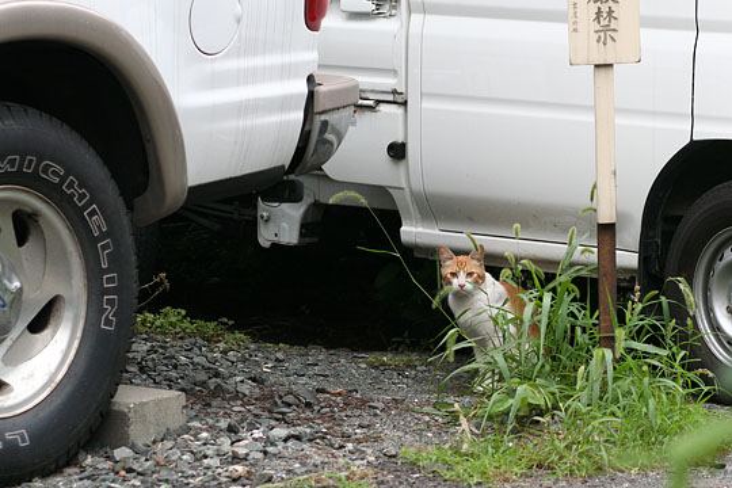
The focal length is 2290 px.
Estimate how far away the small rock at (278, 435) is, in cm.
723.8
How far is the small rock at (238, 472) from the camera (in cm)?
644.8
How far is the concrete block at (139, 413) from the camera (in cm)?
691.0
